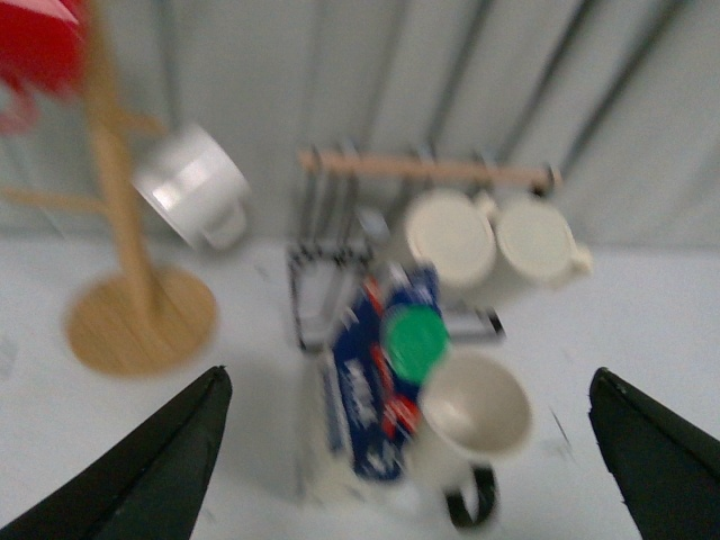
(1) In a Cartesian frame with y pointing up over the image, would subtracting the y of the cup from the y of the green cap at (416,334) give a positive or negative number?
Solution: negative
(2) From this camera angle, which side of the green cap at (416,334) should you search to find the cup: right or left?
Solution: left
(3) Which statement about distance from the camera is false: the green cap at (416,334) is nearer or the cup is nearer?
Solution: the cup is nearer
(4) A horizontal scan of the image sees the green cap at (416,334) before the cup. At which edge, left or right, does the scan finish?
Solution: left
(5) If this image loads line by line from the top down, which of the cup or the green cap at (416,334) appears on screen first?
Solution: the cup
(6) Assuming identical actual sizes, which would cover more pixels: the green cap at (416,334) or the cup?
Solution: the green cap
